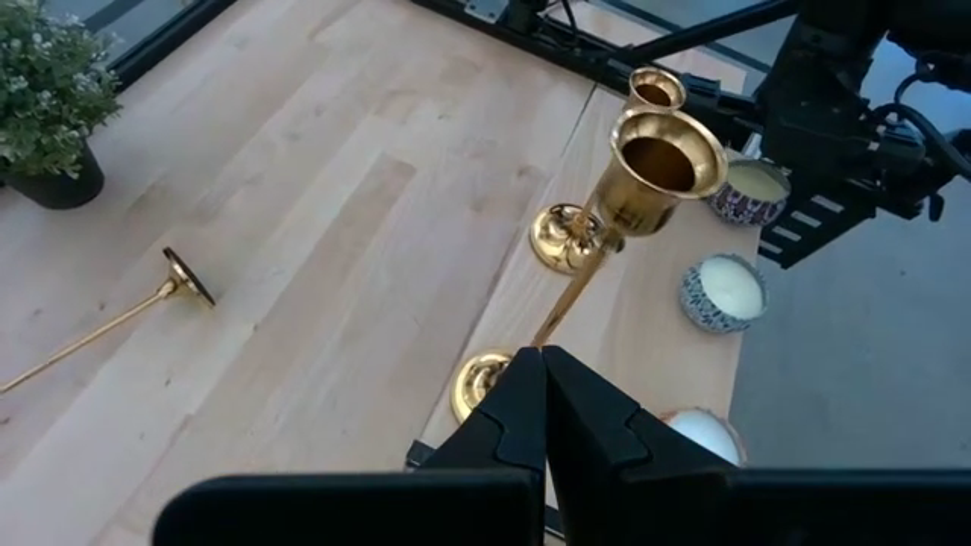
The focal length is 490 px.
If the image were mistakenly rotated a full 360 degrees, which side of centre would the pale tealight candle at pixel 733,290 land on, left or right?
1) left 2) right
2)
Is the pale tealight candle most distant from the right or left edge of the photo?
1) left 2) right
1)
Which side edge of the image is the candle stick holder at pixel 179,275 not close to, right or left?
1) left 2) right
2)
